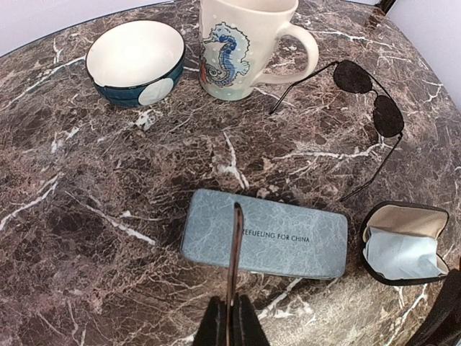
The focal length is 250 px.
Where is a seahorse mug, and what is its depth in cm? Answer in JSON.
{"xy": [242, 32], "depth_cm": 19.1}
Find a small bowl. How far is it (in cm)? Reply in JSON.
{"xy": [135, 60], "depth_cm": 26.5}
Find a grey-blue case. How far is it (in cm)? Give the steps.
Position in the image: (290, 241)
Endpoints: (260, 272), (272, 201)
Size in pixels = sqrt((272 - 260)**2 + (272 - 201)**2) = 72 px
Real size ~ 6.5 cm
Distance from the camera = focal length * real size / size in pixels = 250 * 6.5 / 72 = 22.6 cm
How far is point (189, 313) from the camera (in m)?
0.211
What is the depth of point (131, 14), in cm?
34.1
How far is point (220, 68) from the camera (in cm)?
24.4
